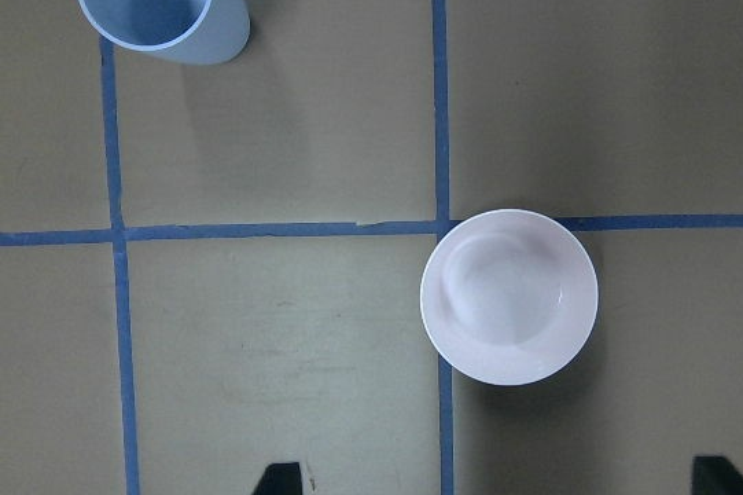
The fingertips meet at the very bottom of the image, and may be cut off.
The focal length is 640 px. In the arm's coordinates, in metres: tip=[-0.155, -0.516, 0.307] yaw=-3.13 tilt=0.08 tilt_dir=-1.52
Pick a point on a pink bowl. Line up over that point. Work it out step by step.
Pink bowl: at (508, 299)
Where the gripper would land: (465, 307)
Error right in the image ~ 0.033 m
Error up in the image ~ 0.006 m
Image right, in the arm's axes = (cos(yaw), sin(yaw)) = (cos(-3.13), sin(-3.13)) = (-1.000, -0.012)
Image up, in the arm's axes = (-sin(yaw), cos(yaw)) = (0.012, -1.000)
Move = error right * image right + error up * image up = 0.033 * (-1.000, -0.012) + 0.006 * (0.012, -1.000) = (-0.033, -0.006) m
Target = tip + move = (-0.155, -0.516) + (-0.033, -0.006) = (-0.188, -0.522) m
Length of the move = sqrt((-0.033)**2 + (-0.006)**2) = 0.034 m
Lined up already (within 0.02 m)? 0.034 >= 0.02, so no
